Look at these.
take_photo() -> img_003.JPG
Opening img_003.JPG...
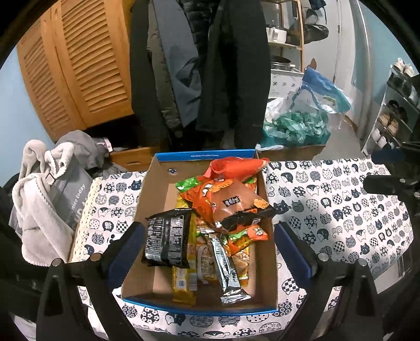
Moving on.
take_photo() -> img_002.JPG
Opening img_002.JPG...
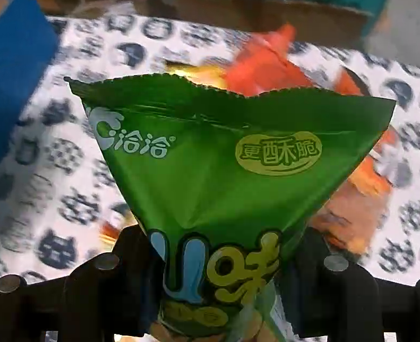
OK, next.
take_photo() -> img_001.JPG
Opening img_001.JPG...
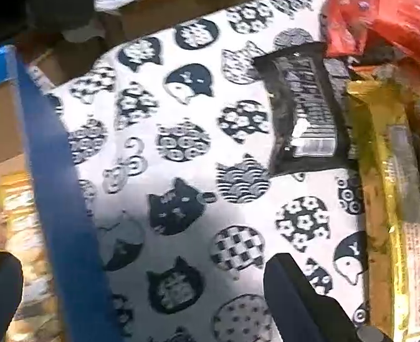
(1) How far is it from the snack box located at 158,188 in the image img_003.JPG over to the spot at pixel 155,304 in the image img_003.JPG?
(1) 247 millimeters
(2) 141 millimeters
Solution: 1
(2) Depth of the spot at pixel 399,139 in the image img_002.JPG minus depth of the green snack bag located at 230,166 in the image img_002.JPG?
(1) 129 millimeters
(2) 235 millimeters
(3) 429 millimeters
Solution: 2
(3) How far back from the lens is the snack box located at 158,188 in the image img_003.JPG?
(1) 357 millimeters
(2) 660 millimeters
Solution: 1
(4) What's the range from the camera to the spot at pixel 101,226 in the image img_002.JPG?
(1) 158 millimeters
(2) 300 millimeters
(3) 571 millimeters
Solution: 2
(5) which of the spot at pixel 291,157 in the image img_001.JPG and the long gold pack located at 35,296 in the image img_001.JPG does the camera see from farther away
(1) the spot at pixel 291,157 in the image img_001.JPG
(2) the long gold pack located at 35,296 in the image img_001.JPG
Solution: 1
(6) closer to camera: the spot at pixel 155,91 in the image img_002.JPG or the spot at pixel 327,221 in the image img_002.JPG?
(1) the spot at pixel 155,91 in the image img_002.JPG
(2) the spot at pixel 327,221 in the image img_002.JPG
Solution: 1
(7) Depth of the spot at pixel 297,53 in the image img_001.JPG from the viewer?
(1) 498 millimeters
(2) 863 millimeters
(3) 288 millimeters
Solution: 3
